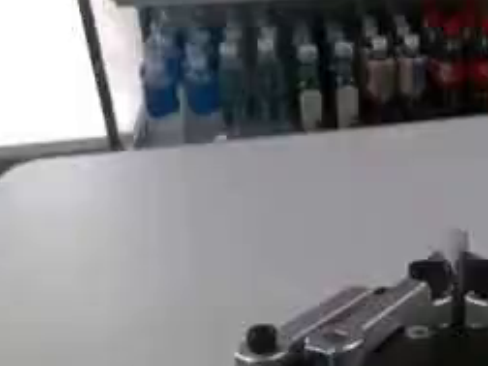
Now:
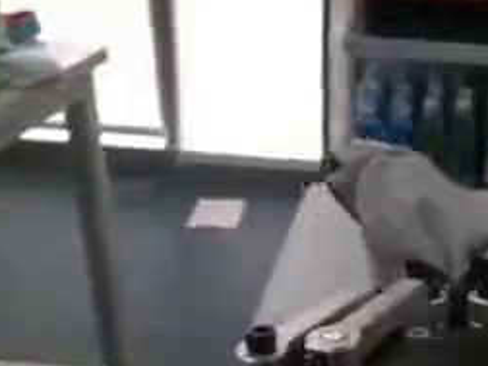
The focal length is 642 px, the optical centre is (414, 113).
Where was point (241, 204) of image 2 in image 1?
hidden
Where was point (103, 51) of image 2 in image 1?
out of view
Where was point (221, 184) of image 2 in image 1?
hidden
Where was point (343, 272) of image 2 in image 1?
[48, 285]
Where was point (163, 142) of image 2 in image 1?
out of view
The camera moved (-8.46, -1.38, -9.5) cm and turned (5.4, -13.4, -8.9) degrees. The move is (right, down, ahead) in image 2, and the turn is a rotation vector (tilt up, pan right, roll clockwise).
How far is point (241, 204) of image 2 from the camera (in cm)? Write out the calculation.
In image 1: hidden, so can't triangulate
Depth ≈ 199.7 cm
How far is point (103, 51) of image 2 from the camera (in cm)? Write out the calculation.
In image 1: out of view, so can't triangulate
Depth ≈ 99.7 cm
